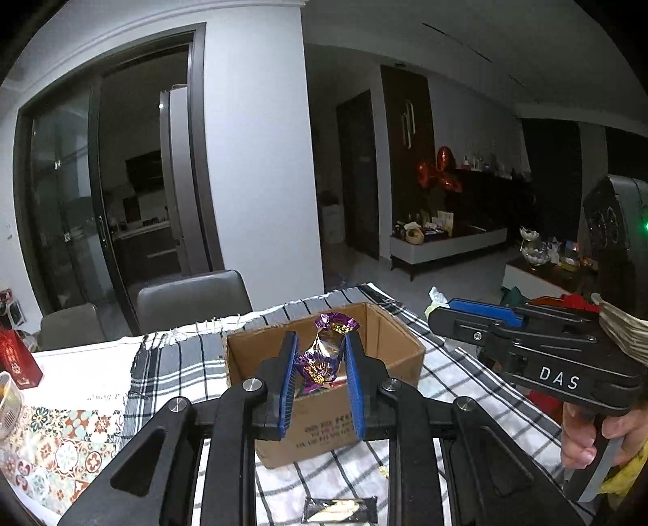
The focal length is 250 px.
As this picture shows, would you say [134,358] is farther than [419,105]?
No

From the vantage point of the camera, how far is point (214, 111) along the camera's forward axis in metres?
1.033

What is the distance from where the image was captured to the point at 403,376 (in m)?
0.272

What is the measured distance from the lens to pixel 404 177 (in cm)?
238.7

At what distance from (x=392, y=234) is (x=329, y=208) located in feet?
4.211

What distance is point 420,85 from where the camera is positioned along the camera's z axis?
205.8 centimetres

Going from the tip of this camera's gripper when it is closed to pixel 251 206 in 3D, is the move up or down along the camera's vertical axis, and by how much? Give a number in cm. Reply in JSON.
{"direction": "up", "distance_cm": 41.2}

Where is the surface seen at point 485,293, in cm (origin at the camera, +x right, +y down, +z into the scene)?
(156.6, 17.1, 200.3)

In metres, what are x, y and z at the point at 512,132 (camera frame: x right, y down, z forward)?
(3.233, -2.412, 2.752)

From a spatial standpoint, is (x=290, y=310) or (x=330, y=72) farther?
(x=330, y=72)

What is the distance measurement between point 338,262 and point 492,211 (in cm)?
232.0

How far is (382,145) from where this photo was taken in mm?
2348

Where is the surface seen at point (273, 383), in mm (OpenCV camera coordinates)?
(-17, 39, 83)

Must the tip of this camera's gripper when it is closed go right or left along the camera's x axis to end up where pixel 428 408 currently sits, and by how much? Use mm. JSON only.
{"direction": "right", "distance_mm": 36}

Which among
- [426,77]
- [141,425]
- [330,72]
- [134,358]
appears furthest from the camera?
[330,72]

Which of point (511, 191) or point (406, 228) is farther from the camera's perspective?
point (511, 191)

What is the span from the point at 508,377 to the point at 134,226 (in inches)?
157.88

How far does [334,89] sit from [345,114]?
0.476 meters

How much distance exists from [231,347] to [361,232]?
311.3 cm

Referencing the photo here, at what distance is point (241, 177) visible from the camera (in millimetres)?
1225

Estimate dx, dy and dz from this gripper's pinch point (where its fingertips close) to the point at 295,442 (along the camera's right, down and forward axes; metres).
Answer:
(-0.031, 0.167, 0.121)

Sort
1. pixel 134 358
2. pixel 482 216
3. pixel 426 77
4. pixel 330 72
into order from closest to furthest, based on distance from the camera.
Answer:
pixel 134 358 → pixel 426 77 → pixel 330 72 → pixel 482 216

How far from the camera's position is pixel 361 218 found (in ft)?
10.581

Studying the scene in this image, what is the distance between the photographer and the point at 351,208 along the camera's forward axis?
3401 mm

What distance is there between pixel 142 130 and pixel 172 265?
1991mm

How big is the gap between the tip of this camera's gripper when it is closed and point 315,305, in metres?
0.572

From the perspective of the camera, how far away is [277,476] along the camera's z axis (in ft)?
0.839
